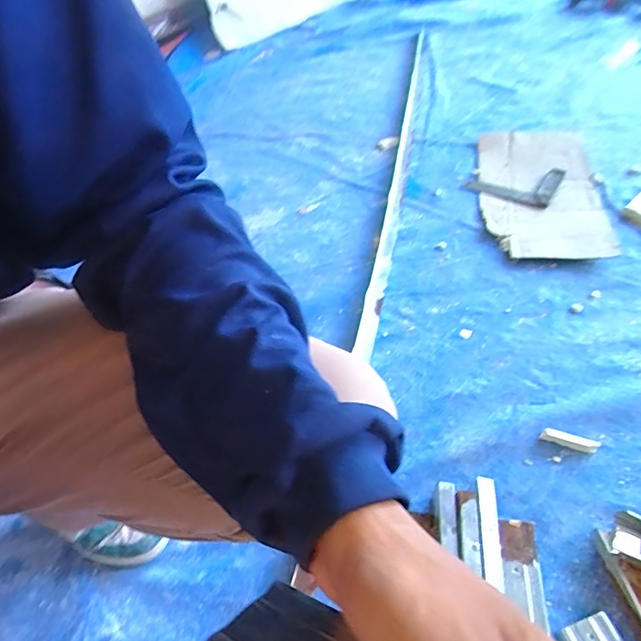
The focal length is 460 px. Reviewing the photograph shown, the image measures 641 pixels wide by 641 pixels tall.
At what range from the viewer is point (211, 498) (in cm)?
27.1

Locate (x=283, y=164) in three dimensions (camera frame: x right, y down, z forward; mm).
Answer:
(-98, -407, 1206)

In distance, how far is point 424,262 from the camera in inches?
34.76

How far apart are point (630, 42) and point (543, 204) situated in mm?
1232

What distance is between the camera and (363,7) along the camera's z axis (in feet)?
6.477

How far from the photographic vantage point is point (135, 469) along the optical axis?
0.284 metres

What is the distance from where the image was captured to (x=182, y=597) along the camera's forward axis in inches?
21.58

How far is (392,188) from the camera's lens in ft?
3.376

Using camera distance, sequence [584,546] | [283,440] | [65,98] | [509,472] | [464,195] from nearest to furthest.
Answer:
1. [283,440]
2. [65,98]
3. [584,546]
4. [509,472]
5. [464,195]

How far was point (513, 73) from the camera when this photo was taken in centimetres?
145.4

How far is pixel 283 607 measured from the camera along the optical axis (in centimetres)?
21.9

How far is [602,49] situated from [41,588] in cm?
224.0

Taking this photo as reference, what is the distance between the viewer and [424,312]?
799 mm

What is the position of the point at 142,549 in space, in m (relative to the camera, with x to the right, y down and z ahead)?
(-0.216, 0.279, 0.563)

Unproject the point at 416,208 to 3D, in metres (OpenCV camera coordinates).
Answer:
(0.207, -0.239, 0.993)

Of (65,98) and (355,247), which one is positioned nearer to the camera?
(65,98)

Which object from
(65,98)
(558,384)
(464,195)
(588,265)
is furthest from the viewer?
(464,195)

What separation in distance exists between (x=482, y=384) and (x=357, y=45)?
1417 millimetres

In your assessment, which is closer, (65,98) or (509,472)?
(65,98)

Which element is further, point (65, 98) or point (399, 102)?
point (399, 102)

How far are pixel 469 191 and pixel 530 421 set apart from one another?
22.71 inches

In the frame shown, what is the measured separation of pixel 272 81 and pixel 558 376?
4.088ft

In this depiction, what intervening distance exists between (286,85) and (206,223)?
4.343 feet
